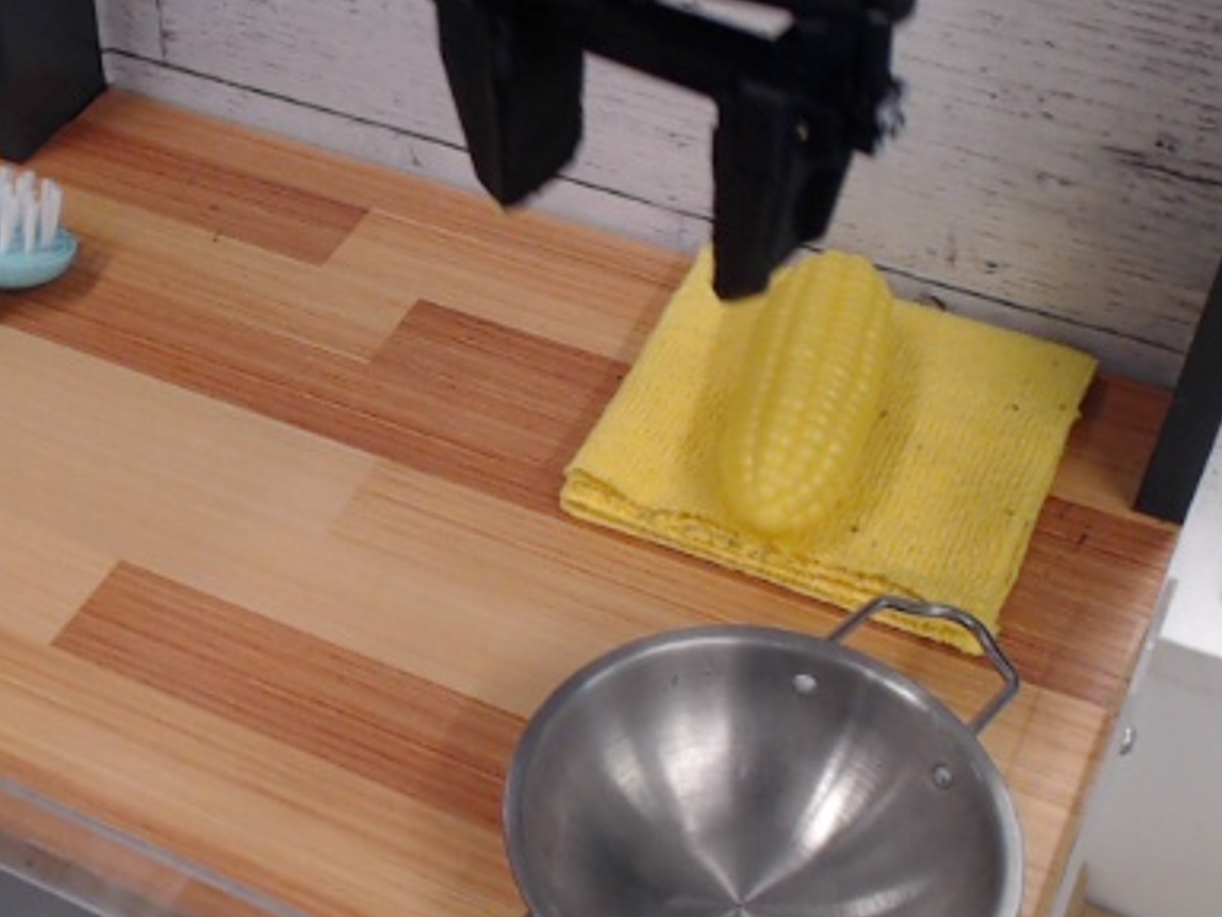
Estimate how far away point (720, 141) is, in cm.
33.8
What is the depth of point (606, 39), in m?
0.36
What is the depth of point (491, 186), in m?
0.39
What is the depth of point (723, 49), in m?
0.34
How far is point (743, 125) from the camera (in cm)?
33.3
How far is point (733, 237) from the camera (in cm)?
35.2
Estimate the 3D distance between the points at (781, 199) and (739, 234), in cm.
1.3
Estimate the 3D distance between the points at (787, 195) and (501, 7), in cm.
6.7
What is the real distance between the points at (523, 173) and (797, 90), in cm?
8.0
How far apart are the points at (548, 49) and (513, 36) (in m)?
0.01
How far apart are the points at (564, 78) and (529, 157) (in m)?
0.02
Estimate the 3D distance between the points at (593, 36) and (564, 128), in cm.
4.2
